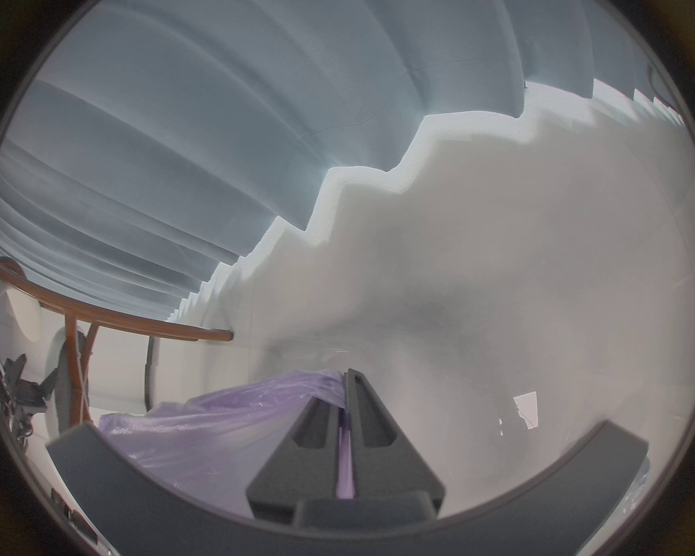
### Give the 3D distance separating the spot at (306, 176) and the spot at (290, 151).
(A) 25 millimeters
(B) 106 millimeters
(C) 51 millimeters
C

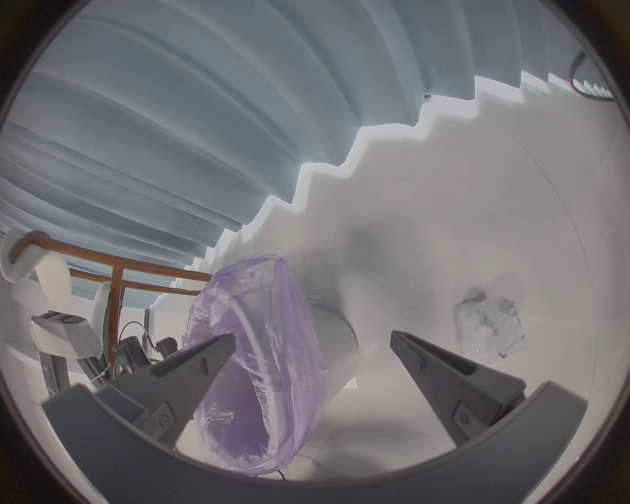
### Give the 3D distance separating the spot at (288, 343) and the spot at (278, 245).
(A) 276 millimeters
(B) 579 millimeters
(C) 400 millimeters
C

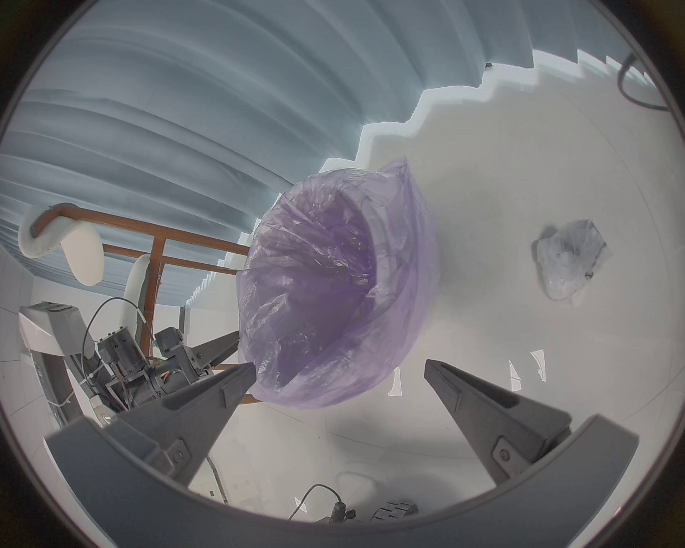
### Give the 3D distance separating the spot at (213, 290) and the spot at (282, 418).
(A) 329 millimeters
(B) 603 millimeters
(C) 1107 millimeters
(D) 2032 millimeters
C

